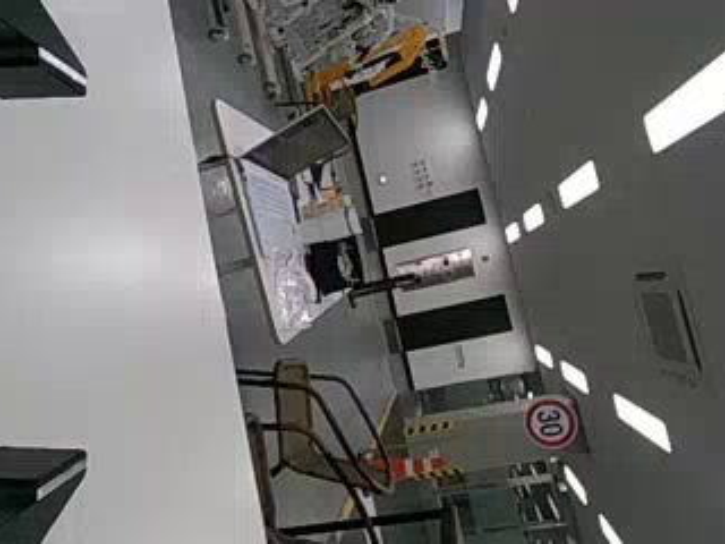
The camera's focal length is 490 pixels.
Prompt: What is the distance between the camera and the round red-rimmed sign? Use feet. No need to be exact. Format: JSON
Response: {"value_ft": 14}

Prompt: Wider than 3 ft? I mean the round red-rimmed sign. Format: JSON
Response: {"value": false}

